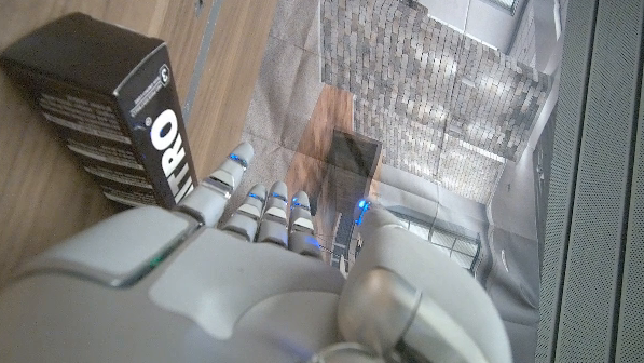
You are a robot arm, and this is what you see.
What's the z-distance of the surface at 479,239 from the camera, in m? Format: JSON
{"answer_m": 0.61}
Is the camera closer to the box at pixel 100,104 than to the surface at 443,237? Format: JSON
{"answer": true}
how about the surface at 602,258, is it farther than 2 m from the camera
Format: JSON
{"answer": false}
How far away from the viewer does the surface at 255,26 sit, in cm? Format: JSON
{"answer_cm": 41}
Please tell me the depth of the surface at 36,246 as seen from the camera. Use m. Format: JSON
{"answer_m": 0.12}
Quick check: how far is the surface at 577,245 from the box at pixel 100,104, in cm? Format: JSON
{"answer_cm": 171}
